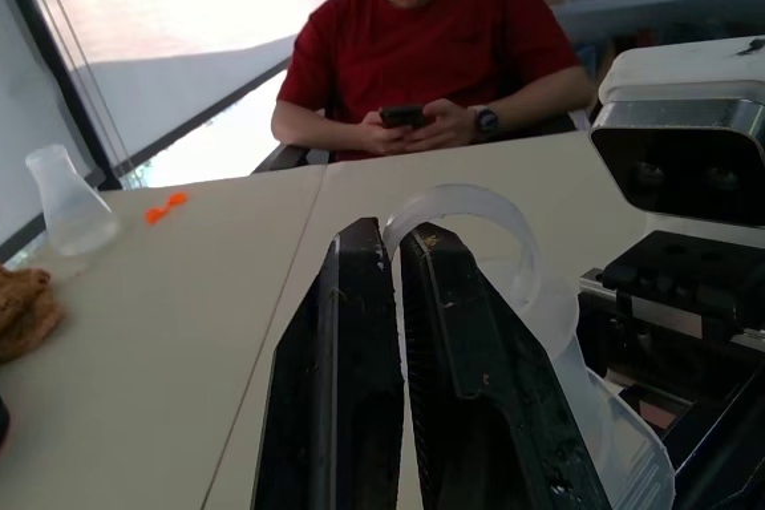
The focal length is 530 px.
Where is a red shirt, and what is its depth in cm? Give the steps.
Location: (486, 37)
Endpoints: (291, 62), (557, 23)
Size in the image = √((557 - 291)² + (62 - 23)²) = 269 px
True size ≈ 56.4 cm
Distance from the camera = focal length × true size / size in the image = 530 × 56.4 / 269 = 111.1 cm
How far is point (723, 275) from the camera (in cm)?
14.2
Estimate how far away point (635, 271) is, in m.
0.157
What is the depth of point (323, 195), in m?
0.686
